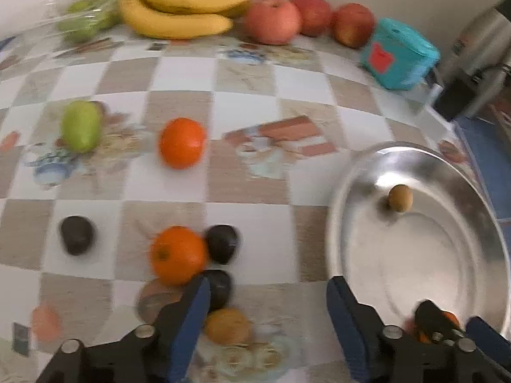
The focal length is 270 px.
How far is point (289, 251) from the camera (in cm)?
19.4
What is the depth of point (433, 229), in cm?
23.2
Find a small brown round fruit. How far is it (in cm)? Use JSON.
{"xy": [401, 193], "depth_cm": 20.9}
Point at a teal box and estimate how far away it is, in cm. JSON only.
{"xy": [398, 57], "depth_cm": 27.1}
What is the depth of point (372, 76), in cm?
32.7
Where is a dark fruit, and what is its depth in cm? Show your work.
Location: (221, 238)
Endpoints: (218, 224), (228, 262)
Size in pixels = sqrt((228 - 218)**2 + (262 - 224)**2) = 39 px
Physical size ~ 2.5 cm
Distance from the camera = focal length * physical size / size in pixels = 270 * 2.5 / 39 = 17.3 cm
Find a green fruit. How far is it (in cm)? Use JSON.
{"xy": [82, 119], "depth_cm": 17.1}
